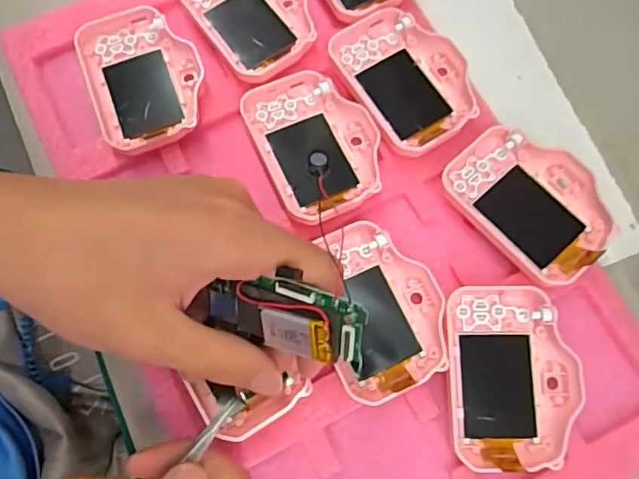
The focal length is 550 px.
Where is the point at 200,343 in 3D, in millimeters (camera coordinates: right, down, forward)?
(-47, 41, 217)

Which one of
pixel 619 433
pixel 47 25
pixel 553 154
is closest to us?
pixel 619 433

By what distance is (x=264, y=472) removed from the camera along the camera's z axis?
0.859ft

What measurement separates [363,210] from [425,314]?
0.209ft

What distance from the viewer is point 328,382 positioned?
26.9cm

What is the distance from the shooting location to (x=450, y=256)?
0.290 m

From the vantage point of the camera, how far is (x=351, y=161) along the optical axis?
296 mm

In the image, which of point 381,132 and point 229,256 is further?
point 381,132

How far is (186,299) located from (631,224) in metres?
0.240

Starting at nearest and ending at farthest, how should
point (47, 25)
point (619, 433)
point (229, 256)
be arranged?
point (229, 256)
point (619, 433)
point (47, 25)

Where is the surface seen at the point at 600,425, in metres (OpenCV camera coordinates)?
(0.135, 0.089, 0.263)

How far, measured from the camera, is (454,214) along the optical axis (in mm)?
291

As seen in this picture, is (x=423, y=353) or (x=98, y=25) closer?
(x=423, y=353)

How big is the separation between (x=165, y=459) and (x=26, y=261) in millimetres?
97

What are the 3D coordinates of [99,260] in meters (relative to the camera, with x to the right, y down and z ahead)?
(-0.081, 0.008, 0.201)

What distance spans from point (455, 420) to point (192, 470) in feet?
0.400

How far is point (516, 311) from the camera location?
0.888ft

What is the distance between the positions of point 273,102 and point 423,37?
0.303ft

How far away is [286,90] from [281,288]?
0.442ft

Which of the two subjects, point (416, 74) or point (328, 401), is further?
point (416, 74)

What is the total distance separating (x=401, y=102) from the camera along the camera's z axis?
0.997 feet

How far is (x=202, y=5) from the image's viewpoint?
1.057ft

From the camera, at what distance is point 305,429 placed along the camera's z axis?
26.3 cm
